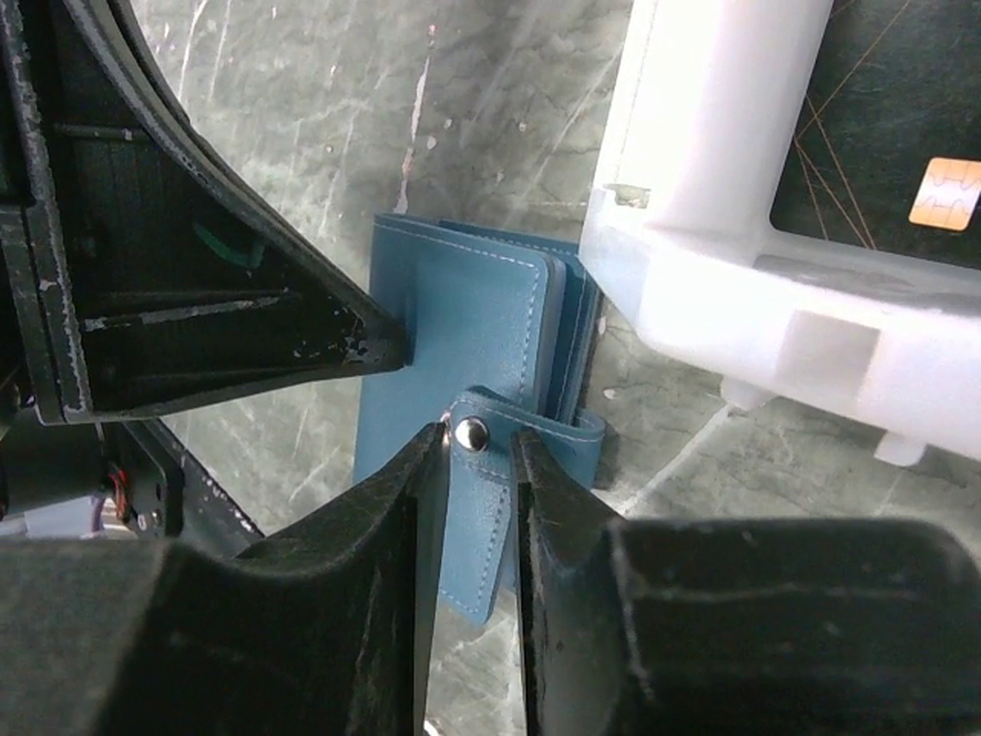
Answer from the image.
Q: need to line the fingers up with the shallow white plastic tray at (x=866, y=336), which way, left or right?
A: Right
